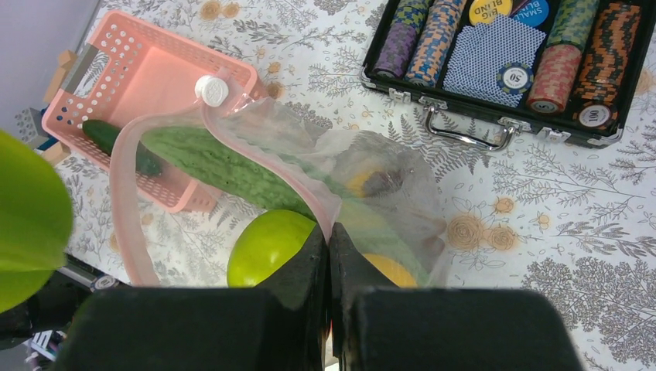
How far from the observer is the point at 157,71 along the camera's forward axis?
562 mm

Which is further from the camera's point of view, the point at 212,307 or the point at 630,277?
the point at 630,277

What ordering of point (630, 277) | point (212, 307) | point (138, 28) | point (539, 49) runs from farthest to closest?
point (138, 28), point (539, 49), point (630, 277), point (212, 307)

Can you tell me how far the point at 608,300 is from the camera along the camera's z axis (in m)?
0.355

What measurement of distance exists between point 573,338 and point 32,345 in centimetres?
75.1

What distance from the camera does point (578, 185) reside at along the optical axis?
0.383 metres

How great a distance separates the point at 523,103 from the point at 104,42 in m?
0.606

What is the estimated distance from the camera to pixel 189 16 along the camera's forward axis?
572 mm

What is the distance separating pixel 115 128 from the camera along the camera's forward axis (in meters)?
0.521

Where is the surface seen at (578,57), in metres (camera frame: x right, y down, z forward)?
(0.276, -0.147, 0.370)

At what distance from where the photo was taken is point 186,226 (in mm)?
494

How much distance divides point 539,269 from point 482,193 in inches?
4.12

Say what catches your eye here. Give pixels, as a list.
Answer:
- zipper (121, 193)

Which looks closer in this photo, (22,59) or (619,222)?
(619,222)

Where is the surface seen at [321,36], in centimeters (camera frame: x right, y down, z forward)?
(-1.5, -23.0, 50.2)

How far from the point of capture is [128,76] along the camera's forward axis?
563 millimetres

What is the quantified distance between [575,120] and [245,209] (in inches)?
16.92

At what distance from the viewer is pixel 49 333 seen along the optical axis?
0.515 m
